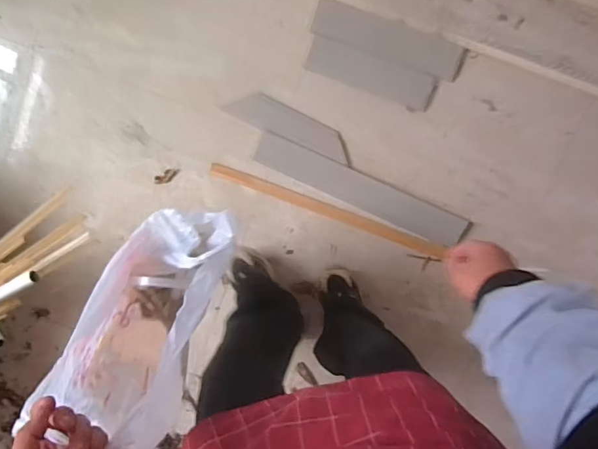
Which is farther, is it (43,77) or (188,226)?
(43,77)

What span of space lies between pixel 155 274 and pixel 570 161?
92.3cm

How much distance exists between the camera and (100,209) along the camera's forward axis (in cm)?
112.6

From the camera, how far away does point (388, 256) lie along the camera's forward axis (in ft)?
3.75

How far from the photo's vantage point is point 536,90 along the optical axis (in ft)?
3.67

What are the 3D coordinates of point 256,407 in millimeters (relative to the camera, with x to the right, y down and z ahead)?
(-54, 229, 607)

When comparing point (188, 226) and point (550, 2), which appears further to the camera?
point (550, 2)

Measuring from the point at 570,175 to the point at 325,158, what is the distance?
53.6 cm

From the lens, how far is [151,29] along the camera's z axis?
43.03 inches

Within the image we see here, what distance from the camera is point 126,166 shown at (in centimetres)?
112.4

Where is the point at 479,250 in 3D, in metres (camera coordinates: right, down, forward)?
(0.212, 0.032, 0.606)

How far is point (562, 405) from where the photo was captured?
1.228 ft

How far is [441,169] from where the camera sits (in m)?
1.13

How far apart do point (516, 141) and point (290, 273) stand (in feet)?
1.88

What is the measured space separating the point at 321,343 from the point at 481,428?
50.9cm

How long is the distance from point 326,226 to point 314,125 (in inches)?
8.93

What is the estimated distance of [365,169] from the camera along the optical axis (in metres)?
1.14

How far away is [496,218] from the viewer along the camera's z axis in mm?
1136

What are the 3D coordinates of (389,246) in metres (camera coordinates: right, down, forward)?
(0.201, 0.051, 1.143)

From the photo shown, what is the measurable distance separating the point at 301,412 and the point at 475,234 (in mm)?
724

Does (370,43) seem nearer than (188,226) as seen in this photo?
No
